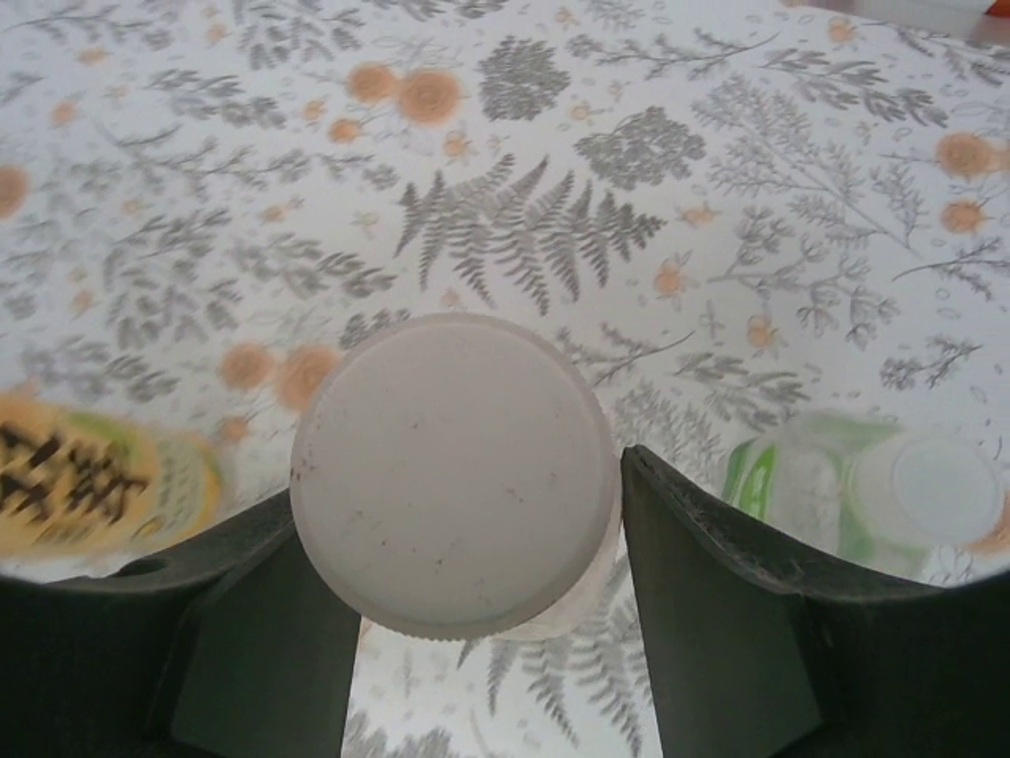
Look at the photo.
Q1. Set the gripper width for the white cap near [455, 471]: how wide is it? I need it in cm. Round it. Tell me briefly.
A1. I'd put it at 5cm.

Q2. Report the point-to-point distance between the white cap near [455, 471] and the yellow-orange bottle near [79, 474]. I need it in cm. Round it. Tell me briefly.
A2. The distance is about 22cm.

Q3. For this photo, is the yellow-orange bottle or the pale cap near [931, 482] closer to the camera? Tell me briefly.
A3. That would be the pale cap.

